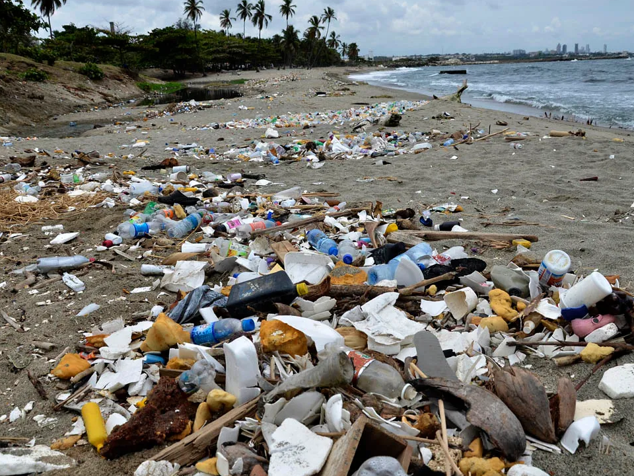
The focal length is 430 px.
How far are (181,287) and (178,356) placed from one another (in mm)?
988

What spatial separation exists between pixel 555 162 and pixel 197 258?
18.6ft

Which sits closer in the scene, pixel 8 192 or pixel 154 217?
pixel 154 217

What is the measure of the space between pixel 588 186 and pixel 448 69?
81083mm

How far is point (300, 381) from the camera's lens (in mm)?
1808

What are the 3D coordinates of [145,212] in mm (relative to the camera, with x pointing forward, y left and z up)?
(4676, 1863, 278)

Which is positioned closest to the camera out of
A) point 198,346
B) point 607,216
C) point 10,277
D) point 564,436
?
point 564,436

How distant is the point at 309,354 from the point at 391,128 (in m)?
8.90

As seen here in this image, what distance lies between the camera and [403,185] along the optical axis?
5781mm

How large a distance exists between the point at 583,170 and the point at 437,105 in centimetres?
875

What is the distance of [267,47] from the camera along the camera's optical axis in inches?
2441

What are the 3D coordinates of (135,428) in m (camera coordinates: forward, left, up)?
(1.78, 0.75, -0.78)

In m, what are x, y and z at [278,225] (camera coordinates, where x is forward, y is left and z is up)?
(4.23, 0.38, 0.13)

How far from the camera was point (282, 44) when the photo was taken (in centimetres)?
6687

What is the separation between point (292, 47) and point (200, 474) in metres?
71.1

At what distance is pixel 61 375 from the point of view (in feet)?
7.27

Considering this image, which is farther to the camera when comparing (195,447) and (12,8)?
(12,8)

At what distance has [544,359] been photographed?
2.18 metres

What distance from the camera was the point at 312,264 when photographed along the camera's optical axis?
10.7 ft

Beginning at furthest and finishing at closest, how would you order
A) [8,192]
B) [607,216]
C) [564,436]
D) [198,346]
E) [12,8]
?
[12,8], [8,192], [607,216], [198,346], [564,436]

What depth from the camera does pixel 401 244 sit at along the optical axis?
11.2 feet

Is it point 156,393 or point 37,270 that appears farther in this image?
point 37,270

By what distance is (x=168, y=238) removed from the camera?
4.16 metres
